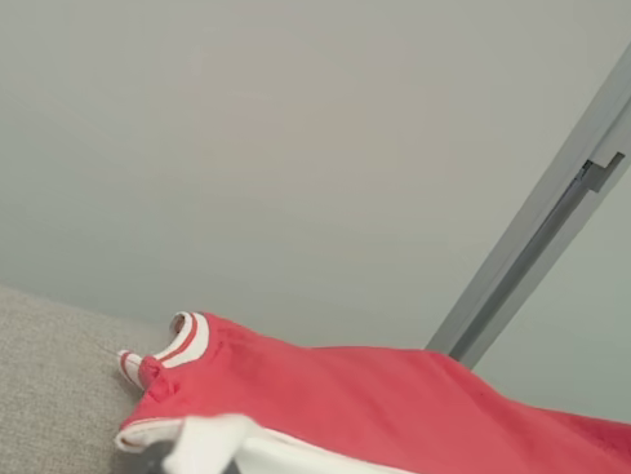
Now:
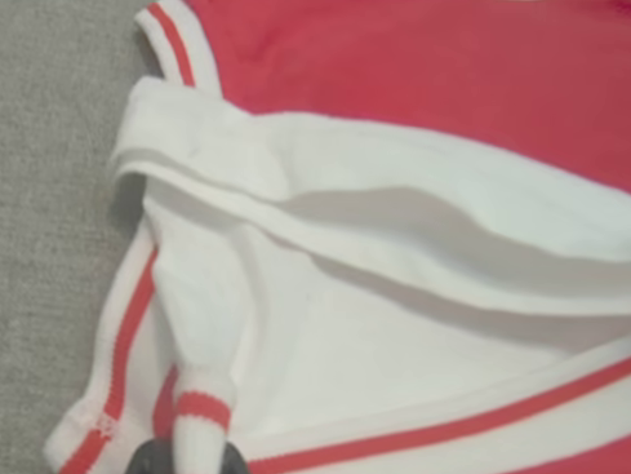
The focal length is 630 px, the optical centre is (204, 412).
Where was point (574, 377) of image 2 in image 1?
out of view
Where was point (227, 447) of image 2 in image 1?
moved
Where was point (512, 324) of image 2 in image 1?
out of view
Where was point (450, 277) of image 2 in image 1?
out of view
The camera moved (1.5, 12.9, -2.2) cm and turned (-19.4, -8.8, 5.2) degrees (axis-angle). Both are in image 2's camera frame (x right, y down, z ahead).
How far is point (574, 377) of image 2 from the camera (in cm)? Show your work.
Same point in image 1: out of view, so can't triangulate
Depth by eye ≈ 12.7 cm
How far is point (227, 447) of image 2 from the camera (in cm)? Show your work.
Same point in image 1: it moved, so can't triangulate
Depth by eye ≈ 9.4 cm
